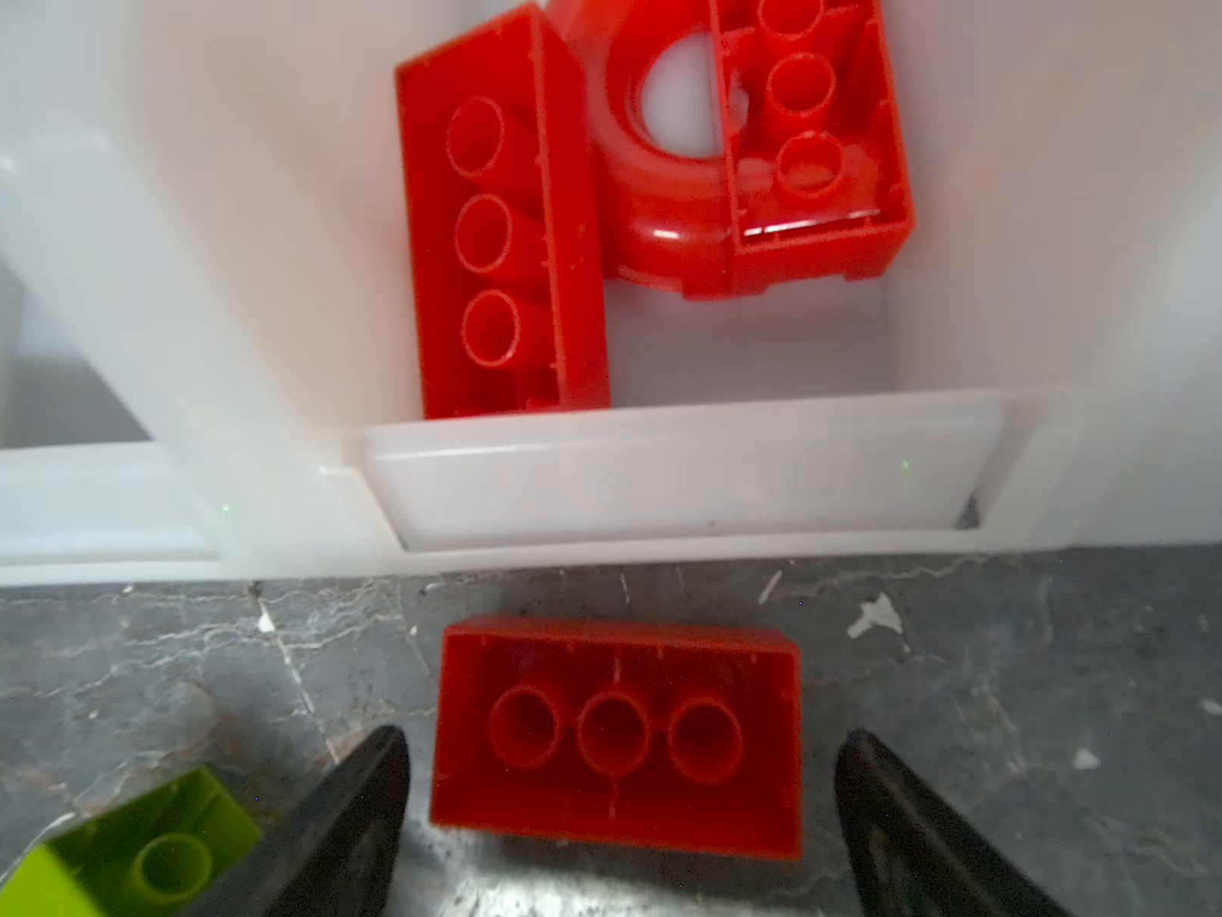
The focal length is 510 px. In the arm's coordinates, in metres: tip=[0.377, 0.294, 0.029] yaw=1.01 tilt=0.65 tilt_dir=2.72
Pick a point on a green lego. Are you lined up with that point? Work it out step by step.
Green lego: pixel (130, 864)
Where the gripper would land if lowered vertically: (620, 749)
Error right in the image ≈ -0.092 m
Error up in the image ≈ -0.020 m
Image right, in the arm's axes = (cos(yaw), sin(yaw)) = (cos(1.01), sin(1.01)) = (0.532, 0.847)
Image up, in the arm's axes = (-sin(yaw), cos(yaw)) = (-0.847, 0.532)
Move = error right * image right + error up * image up = -0.092 * (0.532, 0.847) + (-0.020) * (-0.847, 0.532) = (-0.032, -0.089) m
Goal = tip + move = (0.377, 0.294) + (-0.032, -0.089) = (0.345, 0.205) m
Distance to move = sqrt((-0.032)^2 + (-0.089)^2) = 0.095 m
Lined up (within 0.02 m)? 0.095 >= 0.02, so no
